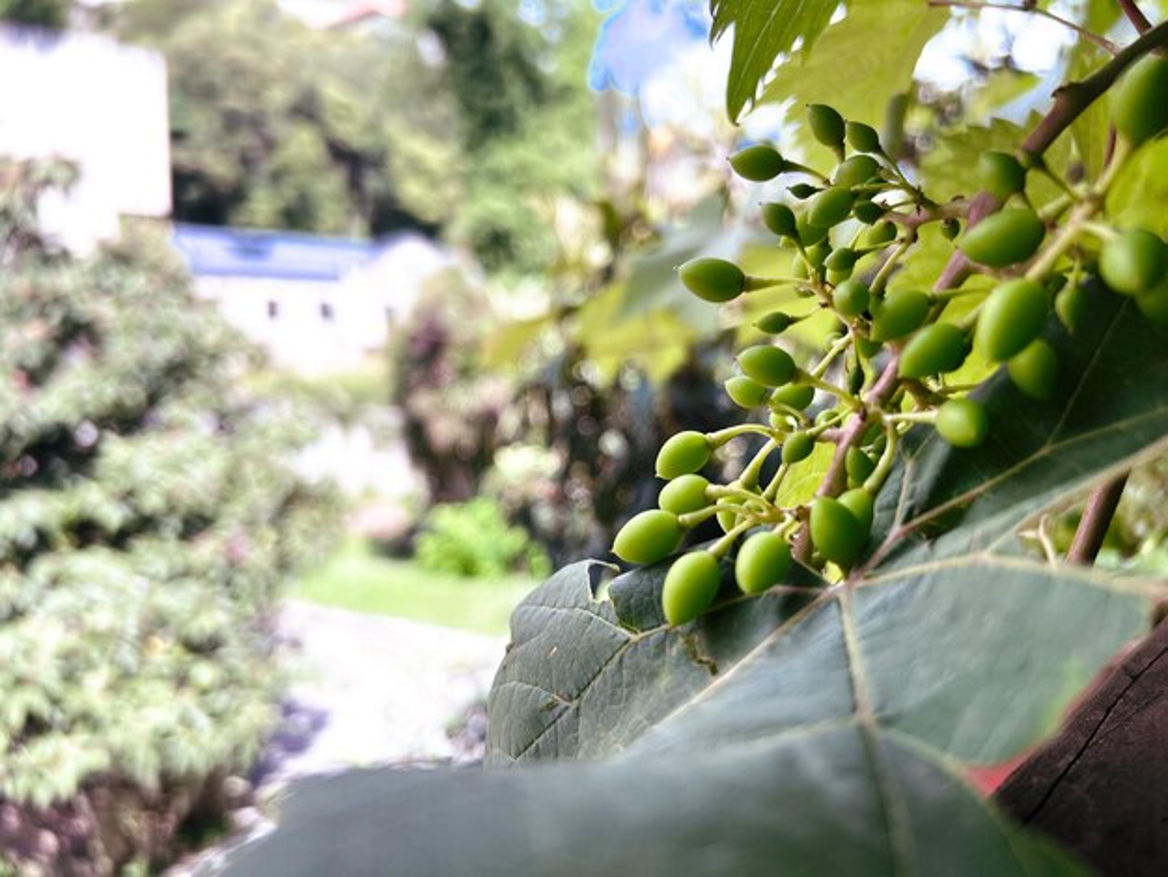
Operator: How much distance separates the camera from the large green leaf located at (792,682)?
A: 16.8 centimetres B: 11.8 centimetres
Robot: A: 16.8 centimetres
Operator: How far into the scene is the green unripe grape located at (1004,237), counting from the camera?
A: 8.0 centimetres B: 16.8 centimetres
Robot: B: 16.8 centimetres
